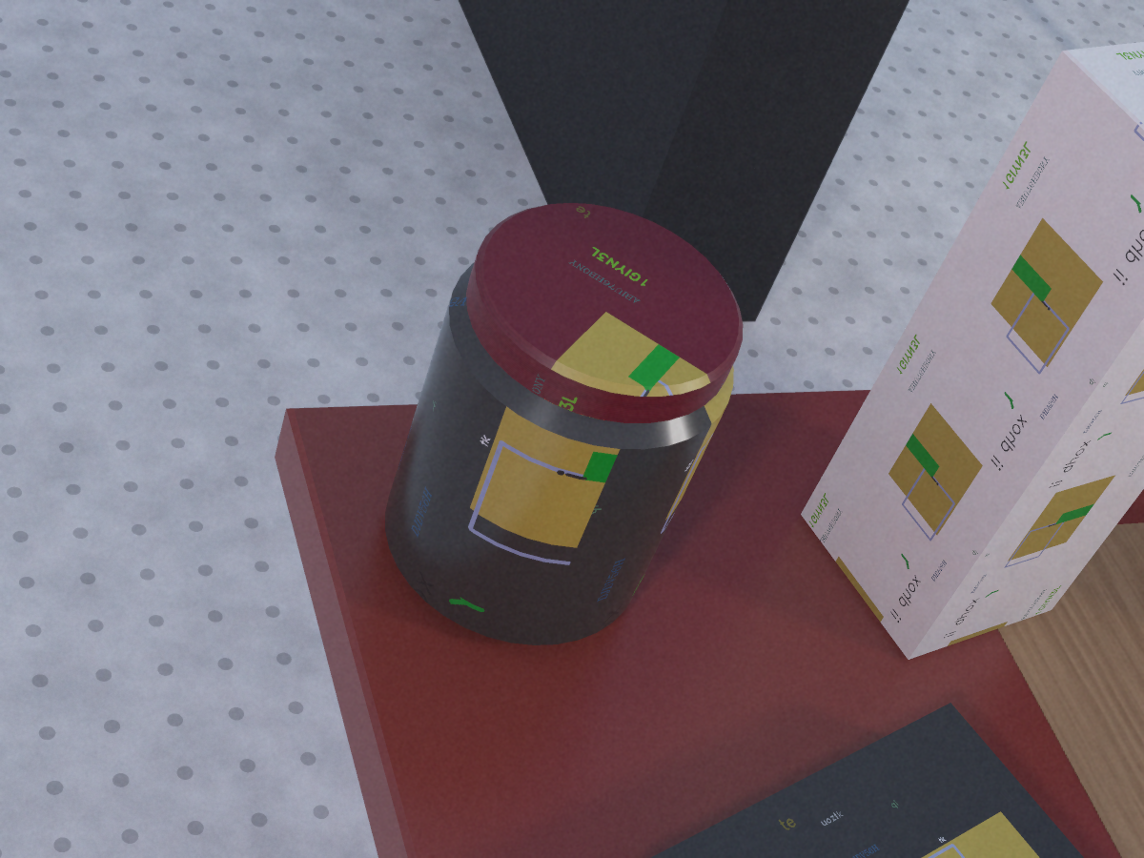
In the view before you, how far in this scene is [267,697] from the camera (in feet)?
4.38

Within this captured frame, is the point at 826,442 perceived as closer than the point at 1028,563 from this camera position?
No

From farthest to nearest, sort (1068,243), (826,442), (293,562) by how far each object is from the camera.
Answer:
(293,562) → (826,442) → (1068,243)

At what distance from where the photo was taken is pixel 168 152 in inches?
68.46

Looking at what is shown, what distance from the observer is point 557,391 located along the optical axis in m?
0.49

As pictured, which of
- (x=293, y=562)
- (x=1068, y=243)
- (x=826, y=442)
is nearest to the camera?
(x=1068, y=243)

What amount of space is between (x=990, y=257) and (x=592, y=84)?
48.36 inches

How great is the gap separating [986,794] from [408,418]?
0.23 meters

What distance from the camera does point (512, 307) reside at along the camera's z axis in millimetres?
495

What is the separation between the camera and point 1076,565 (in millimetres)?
624

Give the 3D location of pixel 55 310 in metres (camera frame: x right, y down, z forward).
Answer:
(-0.455, -0.105, 1.549)

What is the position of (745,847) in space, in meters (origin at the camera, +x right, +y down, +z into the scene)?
(0.050, 0.121, 0.510)

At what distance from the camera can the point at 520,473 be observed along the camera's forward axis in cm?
50.8

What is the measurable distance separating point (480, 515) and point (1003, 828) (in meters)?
0.19

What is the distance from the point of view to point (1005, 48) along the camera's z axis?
2.37m

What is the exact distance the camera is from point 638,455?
501 millimetres

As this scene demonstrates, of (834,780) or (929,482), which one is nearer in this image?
(834,780)

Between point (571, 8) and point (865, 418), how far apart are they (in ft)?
4.08

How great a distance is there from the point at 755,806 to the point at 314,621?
2.995ft

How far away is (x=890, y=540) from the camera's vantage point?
605 millimetres

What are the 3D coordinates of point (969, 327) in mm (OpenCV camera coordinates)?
(125, -32, 555)

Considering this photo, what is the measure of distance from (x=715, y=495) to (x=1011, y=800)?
155 mm

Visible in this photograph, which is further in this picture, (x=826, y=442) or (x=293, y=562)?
(x=293, y=562)
